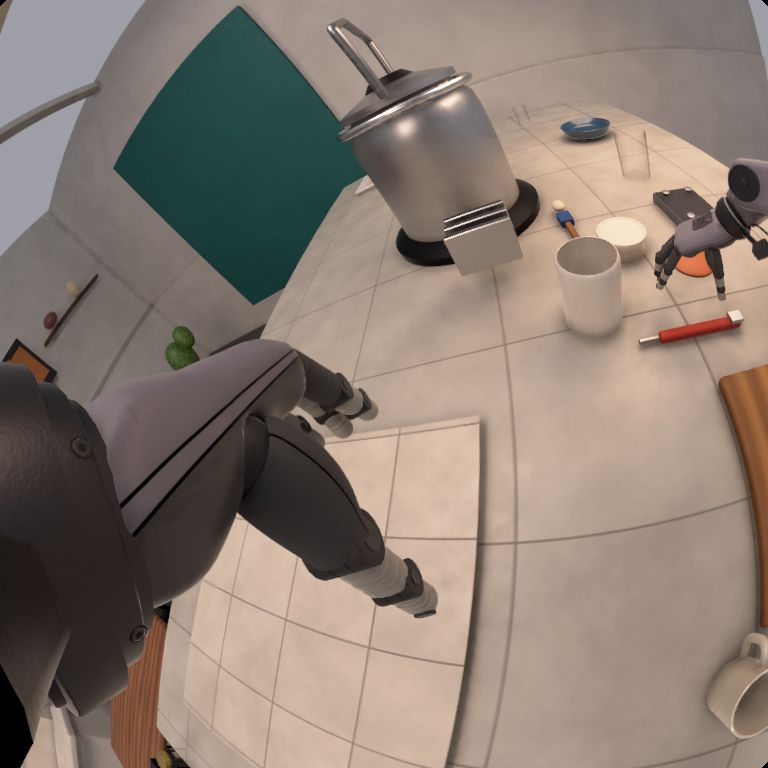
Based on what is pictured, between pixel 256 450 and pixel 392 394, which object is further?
pixel 392 394

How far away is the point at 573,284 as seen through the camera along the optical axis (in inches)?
16.16

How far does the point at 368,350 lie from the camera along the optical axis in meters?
0.780

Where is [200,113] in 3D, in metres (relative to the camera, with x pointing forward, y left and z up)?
(1.601, 1.421, 2.094)

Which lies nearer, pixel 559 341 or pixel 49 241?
pixel 559 341

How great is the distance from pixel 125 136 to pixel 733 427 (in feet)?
12.892

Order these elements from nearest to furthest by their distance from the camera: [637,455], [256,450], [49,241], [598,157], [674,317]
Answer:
[256,450] → [637,455] → [674,317] → [598,157] → [49,241]

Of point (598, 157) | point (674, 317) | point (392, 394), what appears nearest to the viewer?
point (674, 317)

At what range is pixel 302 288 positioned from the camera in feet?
4.082

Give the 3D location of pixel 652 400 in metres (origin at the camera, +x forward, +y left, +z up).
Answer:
(0.365, -0.397, -0.024)

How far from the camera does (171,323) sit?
3.832 meters

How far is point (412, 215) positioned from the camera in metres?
0.769

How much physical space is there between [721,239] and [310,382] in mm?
541

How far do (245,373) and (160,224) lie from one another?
3747mm

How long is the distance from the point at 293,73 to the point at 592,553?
8.851 ft

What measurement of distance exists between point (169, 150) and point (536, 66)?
288.5 centimetres

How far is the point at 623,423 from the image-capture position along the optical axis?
1.239 ft

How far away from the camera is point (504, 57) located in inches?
47.07

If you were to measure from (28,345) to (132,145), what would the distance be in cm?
246.7

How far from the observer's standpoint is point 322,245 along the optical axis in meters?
1.438

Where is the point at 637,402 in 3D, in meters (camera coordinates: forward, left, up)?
(0.378, -0.376, -0.027)

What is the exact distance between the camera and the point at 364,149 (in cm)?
64.2

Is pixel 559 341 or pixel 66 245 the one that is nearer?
pixel 559 341
